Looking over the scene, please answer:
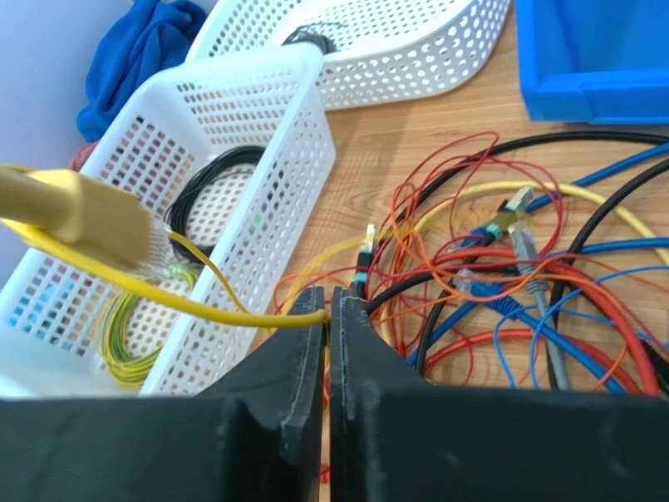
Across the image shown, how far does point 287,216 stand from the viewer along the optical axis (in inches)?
17.61

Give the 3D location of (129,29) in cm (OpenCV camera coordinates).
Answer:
(-27.7, -29.8, 70.8)

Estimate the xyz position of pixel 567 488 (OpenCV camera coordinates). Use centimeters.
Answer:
(1.3, 1.4, 3.1)

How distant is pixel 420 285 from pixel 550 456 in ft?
1.190

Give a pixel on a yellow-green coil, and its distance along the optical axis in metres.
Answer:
(117, 333), 0.522 metres

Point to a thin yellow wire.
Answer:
[175,298]

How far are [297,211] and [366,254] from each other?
8.0cm

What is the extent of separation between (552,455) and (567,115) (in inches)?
15.08

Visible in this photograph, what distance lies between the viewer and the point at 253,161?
1.846 ft

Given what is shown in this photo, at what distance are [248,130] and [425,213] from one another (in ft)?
0.772

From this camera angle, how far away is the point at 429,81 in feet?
1.511

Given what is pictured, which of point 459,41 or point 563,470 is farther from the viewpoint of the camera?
point 459,41

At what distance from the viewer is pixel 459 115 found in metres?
0.463

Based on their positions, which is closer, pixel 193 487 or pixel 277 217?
pixel 193 487

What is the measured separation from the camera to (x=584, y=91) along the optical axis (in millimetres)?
344

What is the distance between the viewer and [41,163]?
695mm

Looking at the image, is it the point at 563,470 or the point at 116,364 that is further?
the point at 116,364

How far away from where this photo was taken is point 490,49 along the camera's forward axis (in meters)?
0.465

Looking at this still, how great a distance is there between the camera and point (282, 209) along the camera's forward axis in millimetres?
436

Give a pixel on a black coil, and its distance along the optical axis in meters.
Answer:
(212, 189), 0.585 meters
